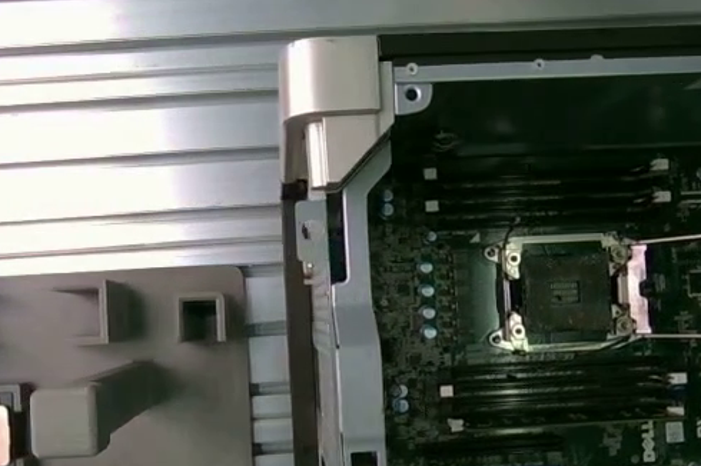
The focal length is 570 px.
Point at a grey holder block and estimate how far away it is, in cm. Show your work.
Location: (75, 419)
Opposite edges: (85, 380), (104, 448)
Size in pixels = √((104 - 85)² + (448 - 380)²) = 71 px
Physical size ≈ 3.1 cm
Distance = focal length × physical size / size in pixels = 570 × 3.1 / 71 = 24.9 cm
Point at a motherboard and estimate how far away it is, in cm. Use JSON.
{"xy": [558, 293], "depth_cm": 36.5}
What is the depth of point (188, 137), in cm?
38.3
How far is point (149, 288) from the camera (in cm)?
37.5
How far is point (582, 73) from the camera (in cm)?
21.9
